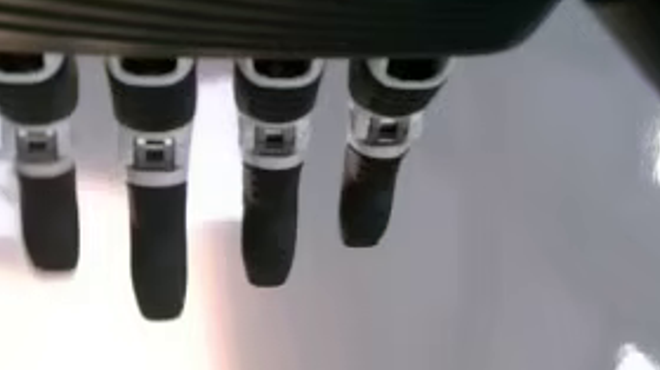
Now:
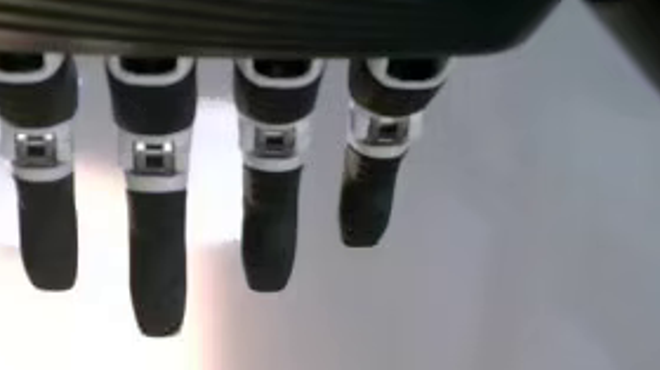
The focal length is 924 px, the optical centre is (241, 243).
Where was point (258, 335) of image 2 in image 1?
[261, 331]
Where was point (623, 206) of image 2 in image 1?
[607, 183]
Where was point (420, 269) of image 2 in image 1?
[416, 258]
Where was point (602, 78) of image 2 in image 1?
[580, 62]
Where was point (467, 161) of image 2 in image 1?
[455, 151]
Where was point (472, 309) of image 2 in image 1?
[468, 293]
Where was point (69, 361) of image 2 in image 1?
out of view
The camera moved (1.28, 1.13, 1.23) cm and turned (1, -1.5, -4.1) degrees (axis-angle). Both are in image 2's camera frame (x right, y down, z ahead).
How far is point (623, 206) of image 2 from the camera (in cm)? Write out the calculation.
In image 1: (607, 183)
Lens distortion: too large to triangulate
Depth ≈ 49.9 cm
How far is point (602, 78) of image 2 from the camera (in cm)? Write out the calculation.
In image 1: (580, 62)
Lens distortion: too large to triangulate
Depth ≈ 47.2 cm
